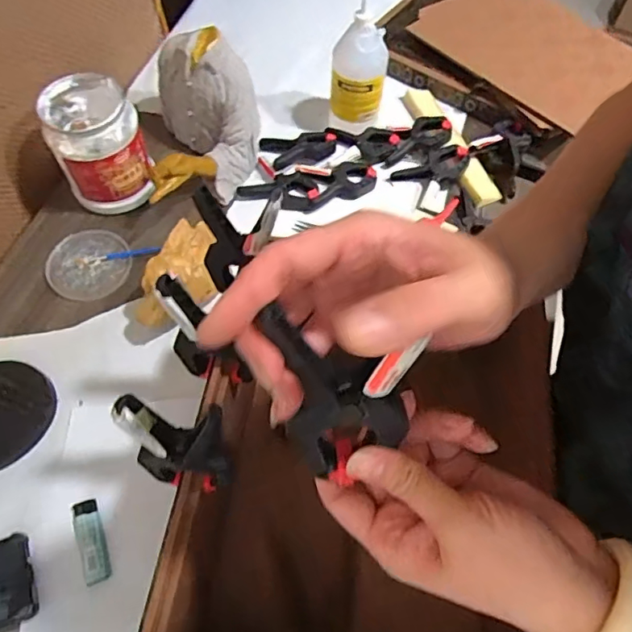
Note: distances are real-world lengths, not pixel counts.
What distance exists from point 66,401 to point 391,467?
0.470 meters

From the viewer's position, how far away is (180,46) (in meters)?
0.676

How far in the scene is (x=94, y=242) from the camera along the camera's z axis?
0.697 m

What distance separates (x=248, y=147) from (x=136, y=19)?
39.8cm

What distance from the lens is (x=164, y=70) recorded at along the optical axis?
692 mm

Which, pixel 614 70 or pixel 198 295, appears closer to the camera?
pixel 198 295

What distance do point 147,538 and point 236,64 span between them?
0.571 metres

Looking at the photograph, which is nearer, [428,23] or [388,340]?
[388,340]

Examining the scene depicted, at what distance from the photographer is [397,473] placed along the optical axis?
24.4cm

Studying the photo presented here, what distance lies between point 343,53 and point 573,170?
0.451m

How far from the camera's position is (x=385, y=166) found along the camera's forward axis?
749 mm

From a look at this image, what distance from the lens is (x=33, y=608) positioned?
484 mm

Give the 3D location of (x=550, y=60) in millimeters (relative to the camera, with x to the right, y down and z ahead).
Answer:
(382, -416, 844)

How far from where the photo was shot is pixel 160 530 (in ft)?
1.760

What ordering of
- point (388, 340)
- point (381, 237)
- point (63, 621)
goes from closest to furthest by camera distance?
point (388, 340) → point (381, 237) → point (63, 621)

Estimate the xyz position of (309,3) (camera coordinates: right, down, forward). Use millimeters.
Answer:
(-13, -612, 1018)

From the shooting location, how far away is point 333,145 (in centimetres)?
76.1

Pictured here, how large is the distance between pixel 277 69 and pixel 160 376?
80.8 cm

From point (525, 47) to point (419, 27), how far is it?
0.181 metres

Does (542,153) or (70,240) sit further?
(542,153)

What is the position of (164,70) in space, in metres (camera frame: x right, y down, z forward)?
(-0.203, -0.327, 0.692)

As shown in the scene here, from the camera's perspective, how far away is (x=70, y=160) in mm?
640

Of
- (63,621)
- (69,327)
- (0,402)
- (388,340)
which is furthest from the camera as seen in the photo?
(69,327)
